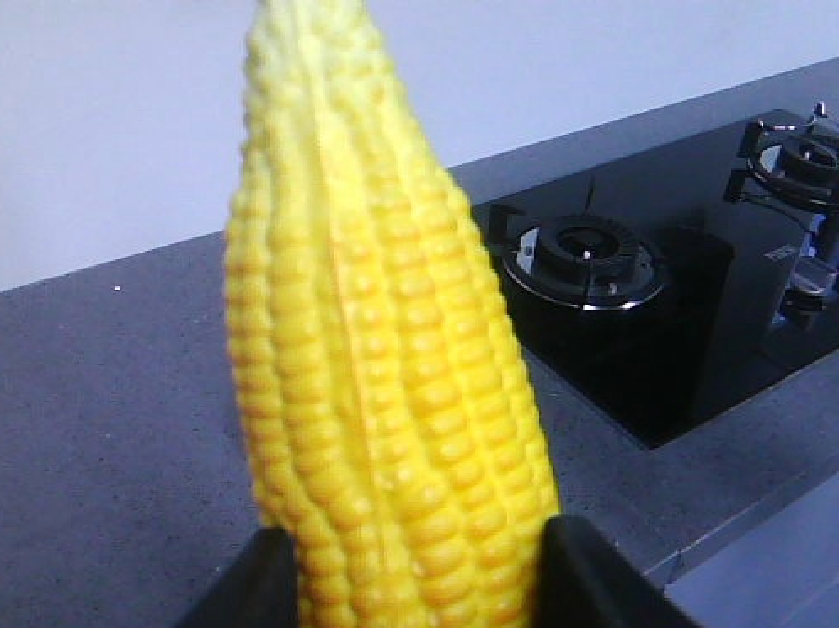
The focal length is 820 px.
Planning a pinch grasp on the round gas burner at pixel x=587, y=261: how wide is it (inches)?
6.1in.
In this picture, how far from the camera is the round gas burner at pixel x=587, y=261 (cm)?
81.9cm.
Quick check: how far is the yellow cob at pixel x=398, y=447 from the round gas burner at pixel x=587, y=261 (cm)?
74.2cm.
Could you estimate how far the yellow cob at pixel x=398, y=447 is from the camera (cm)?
10.7cm.
